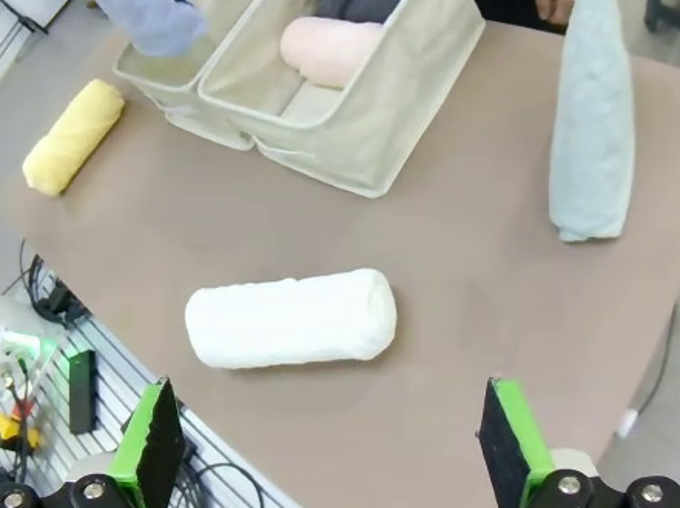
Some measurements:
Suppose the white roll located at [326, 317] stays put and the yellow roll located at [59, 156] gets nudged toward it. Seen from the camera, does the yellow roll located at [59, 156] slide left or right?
right
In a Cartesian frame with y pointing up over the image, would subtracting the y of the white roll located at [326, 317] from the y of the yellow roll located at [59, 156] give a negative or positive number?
positive
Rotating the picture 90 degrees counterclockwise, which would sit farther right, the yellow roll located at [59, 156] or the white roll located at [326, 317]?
the white roll
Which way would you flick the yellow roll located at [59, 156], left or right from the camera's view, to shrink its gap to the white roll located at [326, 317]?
right
